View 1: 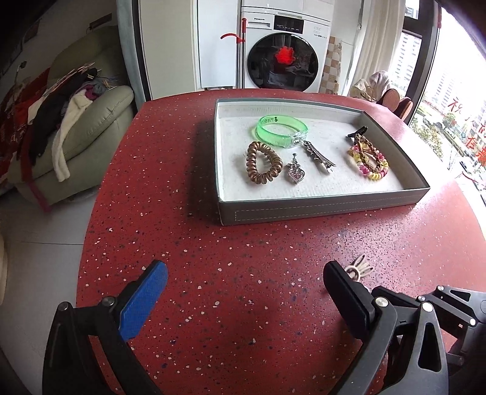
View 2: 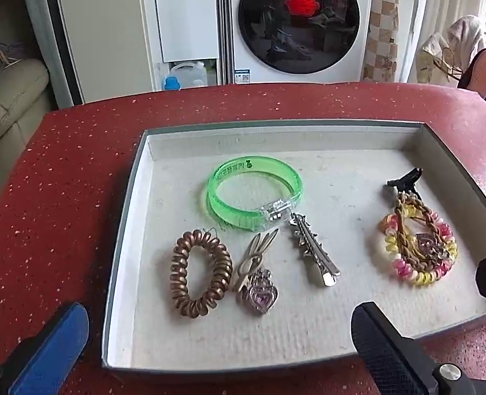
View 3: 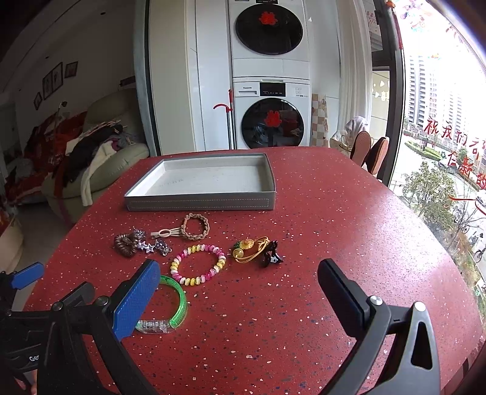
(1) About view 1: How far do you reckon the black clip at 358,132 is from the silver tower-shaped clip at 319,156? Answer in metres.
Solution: approximately 0.105 m
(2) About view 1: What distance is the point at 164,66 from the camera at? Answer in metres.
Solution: approximately 0.674 m
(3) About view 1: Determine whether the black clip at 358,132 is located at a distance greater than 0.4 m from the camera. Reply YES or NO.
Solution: NO
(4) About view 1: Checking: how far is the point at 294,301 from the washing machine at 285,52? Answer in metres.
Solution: approximately 1.317 m
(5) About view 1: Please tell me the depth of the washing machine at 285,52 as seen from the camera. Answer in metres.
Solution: approximately 0.870 m
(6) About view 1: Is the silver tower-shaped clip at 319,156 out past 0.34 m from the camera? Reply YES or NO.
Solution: NO
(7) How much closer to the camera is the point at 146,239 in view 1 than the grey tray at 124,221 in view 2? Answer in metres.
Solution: 0.040 m
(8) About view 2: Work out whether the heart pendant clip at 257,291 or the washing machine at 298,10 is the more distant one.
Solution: the washing machine
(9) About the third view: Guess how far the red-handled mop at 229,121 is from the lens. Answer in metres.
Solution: approximately 1.152 m
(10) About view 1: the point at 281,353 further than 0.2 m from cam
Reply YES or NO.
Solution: NO
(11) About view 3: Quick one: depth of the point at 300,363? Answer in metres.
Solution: approximately 0.118 m
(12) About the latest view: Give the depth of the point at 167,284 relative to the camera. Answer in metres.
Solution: approximately 0.198 m
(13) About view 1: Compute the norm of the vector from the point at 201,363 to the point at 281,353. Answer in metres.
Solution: approximately 0.059 m
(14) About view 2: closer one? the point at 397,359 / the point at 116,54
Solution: the point at 397,359
